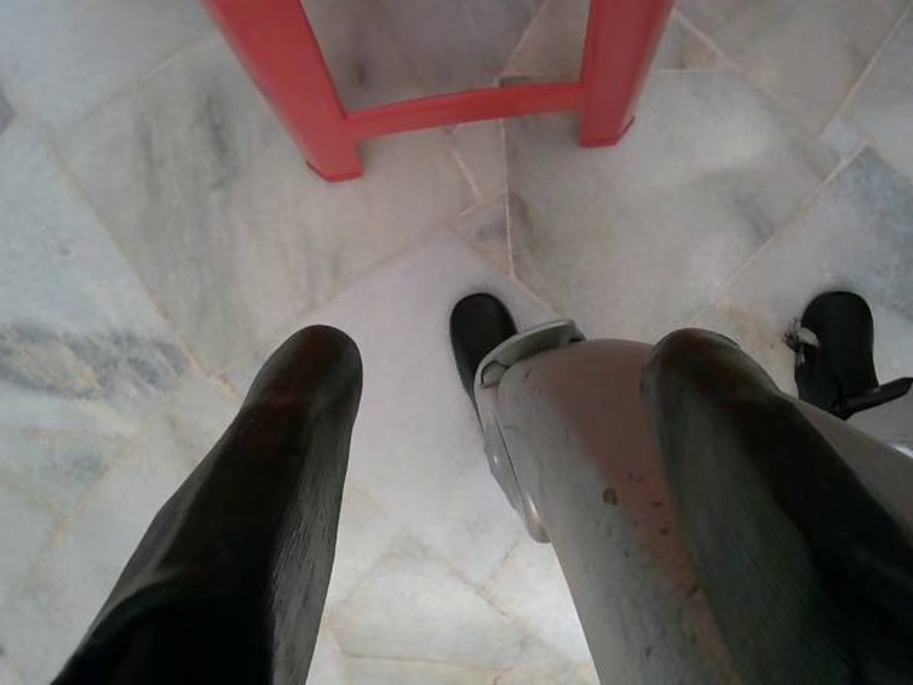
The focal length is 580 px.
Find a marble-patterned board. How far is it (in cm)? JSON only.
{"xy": [629, 234], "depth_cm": 61.0}
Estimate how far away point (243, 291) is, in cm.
62.9
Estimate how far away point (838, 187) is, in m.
0.60
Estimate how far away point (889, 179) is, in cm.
59.4
